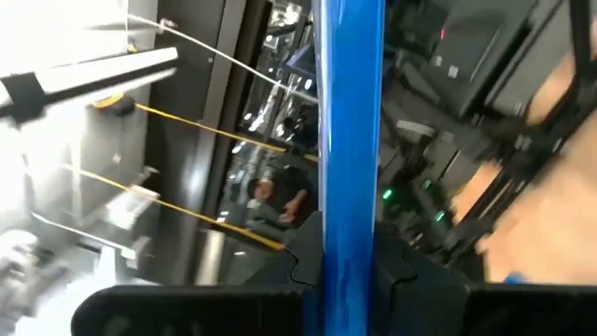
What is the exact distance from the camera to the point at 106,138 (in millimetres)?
2979

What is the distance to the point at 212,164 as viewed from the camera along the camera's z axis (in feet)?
11.713

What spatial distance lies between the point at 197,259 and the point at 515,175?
400.3 cm

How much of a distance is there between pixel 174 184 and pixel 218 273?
58.77 inches

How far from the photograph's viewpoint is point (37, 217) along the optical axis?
2.491 metres

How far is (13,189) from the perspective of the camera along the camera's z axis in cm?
220.1

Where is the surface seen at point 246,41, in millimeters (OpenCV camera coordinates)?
(-599, -1422, 3300)

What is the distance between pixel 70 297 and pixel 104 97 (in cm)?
225.9

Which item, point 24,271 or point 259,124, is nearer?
point 24,271

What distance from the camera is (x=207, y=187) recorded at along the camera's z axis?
364.8cm

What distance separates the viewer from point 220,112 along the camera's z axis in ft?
11.150

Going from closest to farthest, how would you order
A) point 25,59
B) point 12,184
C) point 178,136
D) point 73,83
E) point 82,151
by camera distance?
point 73,83 → point 25,59 → point 12,184 → point 82,151 → point 178,136

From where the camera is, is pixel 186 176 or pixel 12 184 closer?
pixel 12 184

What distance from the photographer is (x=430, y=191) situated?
0.484m

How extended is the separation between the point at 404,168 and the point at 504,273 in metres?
0.371

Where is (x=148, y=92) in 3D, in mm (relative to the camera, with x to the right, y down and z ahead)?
(-1699, -873, 3343)

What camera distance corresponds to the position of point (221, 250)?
419.3 centimetres

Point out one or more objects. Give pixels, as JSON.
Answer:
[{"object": "blue jewel case", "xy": [350, 140]}]
